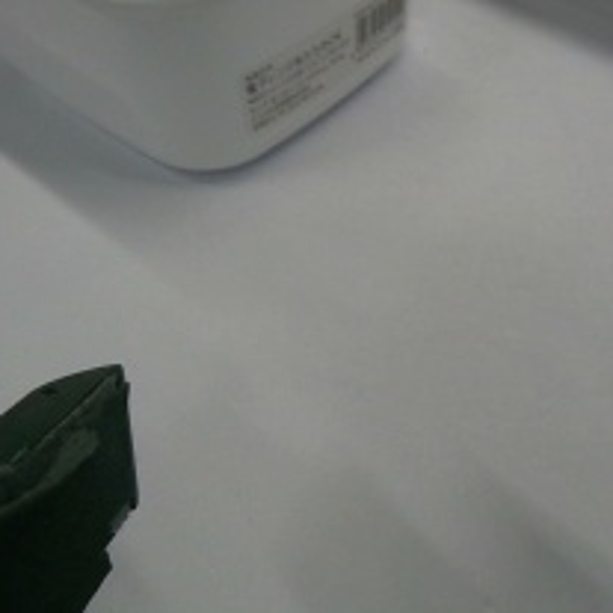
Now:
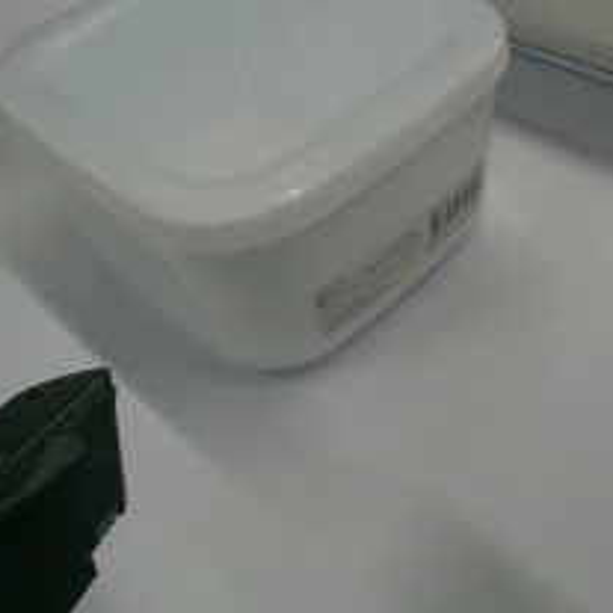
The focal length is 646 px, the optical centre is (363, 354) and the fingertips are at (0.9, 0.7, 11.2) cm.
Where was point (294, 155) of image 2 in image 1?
out of view
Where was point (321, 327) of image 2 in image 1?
[250, 119]
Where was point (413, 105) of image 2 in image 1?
out of view
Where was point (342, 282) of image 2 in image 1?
[271, 68]
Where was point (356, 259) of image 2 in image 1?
[286, 45]
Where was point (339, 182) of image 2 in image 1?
out of view
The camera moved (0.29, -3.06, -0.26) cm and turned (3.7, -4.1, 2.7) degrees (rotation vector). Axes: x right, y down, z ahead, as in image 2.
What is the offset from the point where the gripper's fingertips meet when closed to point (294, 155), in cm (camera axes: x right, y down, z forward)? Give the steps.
In image 1: out of view, so can't triangulate
Depth by eye ≈ 14.0 cm
Right of the camera = (x - centre x) × depth / focal length = (294 - 363) × 14.0 / 646 = -1.5 cm
Down from the camera = (y - centre y) × depth / focal length = (155 - 354) × 14.0 / 646 = -4.3 cm
From the fingertips = (right, down, depth) - fingertips = (-1.5, -4.3, 14.0) - (0.9, 0.7, 11.2) = (-2.4, -5.0, 2.8) cm
Between the fingers? no
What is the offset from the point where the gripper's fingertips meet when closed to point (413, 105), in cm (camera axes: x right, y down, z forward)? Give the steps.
In image 1: out of view, so can't triangulate
Depth by eye ≈ 14.8 cm
Right of the camera = (x - centre x) × depth / focal length = (413 - 363) × 14.8 / 646 = 1.1 cm
Down from the camera = (y - centre y) × depth / focal length = (105 - 354) × 14.8 / 646 = -5.7 cm
From the fingertips = (right, down, depth) - fingertips = (1.1, -5.7, 14.8) - (0.9, 0.7, 11.2) = (0.2, -6.4, 3.6) cm
Between the fingers? no
